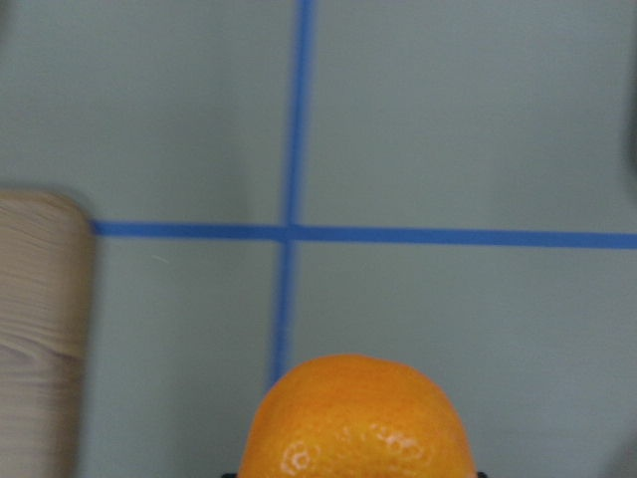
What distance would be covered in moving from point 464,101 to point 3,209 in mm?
286

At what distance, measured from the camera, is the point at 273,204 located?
0.29 meters

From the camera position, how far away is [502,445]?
30.3cm

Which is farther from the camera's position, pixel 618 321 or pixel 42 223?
pixel 618 321

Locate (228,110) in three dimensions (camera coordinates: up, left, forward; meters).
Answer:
(0.081, 0.056, 0.284)

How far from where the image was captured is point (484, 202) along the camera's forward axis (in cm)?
29.0

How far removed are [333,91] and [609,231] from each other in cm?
19.5

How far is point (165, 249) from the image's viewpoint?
0.29 meters

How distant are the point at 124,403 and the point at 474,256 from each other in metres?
0.24

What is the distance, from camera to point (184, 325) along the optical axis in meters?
0.29

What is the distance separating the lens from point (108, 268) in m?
0.29

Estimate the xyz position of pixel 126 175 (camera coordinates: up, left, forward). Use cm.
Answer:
(4.1, 11.9, 28.7)

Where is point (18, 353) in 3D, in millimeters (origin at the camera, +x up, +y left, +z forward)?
(-67, 182, 279)

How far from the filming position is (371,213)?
290 millimetres

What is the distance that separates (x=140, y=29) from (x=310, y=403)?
244 mm

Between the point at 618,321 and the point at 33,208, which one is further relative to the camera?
the point at 618,321

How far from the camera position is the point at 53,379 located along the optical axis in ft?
0.93

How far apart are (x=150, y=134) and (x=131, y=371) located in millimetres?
150

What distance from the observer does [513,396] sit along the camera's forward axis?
0.30m

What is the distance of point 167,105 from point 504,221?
22.1cm
